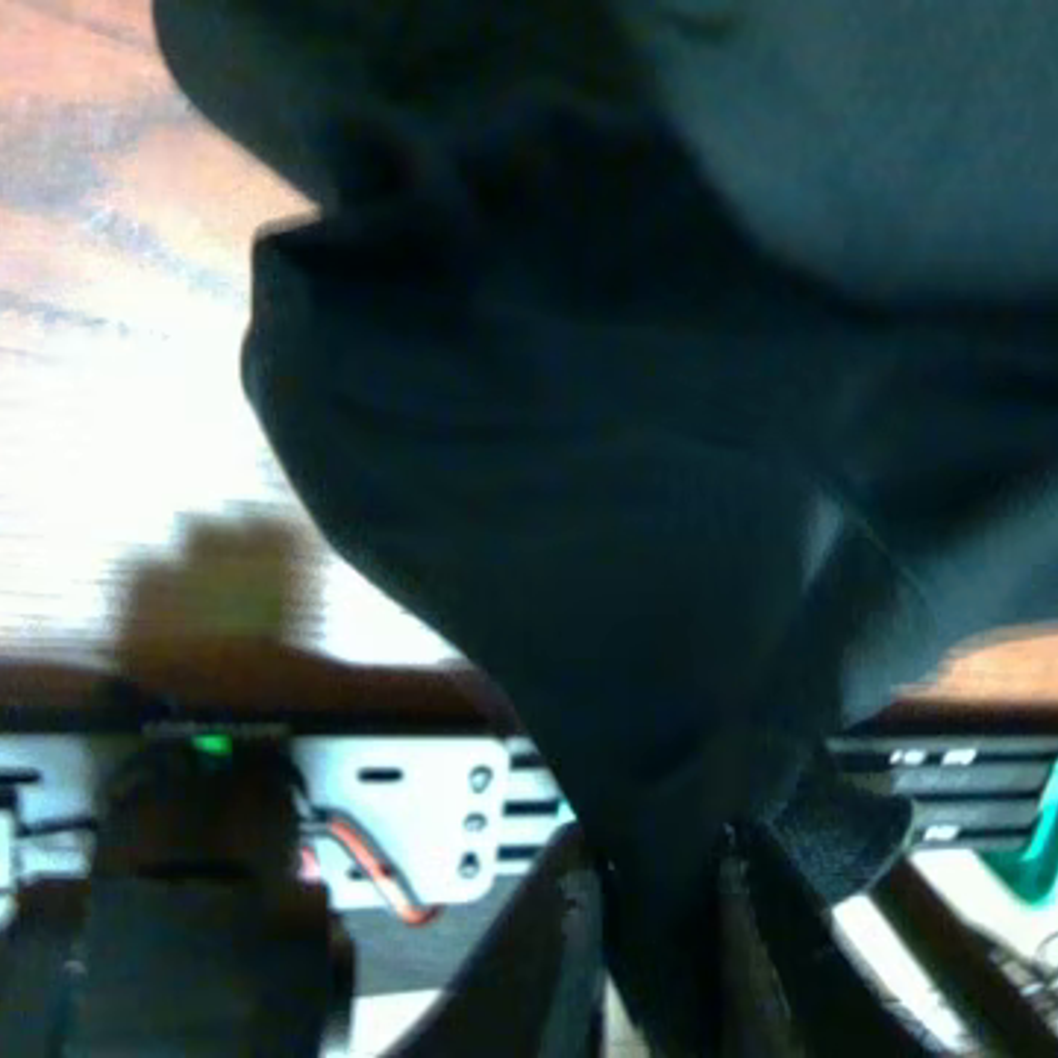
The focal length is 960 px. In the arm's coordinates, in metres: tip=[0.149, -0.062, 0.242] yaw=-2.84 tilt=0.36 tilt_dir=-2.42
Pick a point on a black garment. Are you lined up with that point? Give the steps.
Black garment: pixel (768, 392)
Spot straight below the gripper: (429, 427)
Offset right in the picture: about 0.116 m
Offset up in the picture: about 0.006 m
Picture right, in the arm's axes = (cos(yaw), sin(yaw)) = (cos(-2.84), sin(-2.84)) = (-0.955, -0.297)
Picture up, in the arm's axes = (-sin(yaw), cos(yaw)) = (0.297, -0.955)
Move = offset right * picture right + offset up * picture up = 0.116 * (-0.955, -0.297) + 0.006 * (0.297, -0.955) = (-0.109, -0.040) m
Target = tip + move = (0.149, -0.062) + (-0.109, -0.040) = (0.040, -0.102) m
Length of the move = sqrt((-0.109)^2 + (-0.040)^2) = 0.116 m
Lined up (within 0.02 m)? 0.116 >= 0.02, so no
